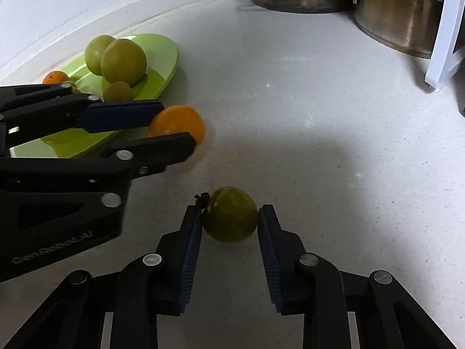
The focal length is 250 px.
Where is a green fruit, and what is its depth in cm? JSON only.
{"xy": [229, 218], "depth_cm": 11.4}
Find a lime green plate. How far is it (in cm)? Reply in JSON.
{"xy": [70, 142], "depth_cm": 20.0}
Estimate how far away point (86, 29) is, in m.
0.37
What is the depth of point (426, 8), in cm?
17.5
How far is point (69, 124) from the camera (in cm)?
12.8
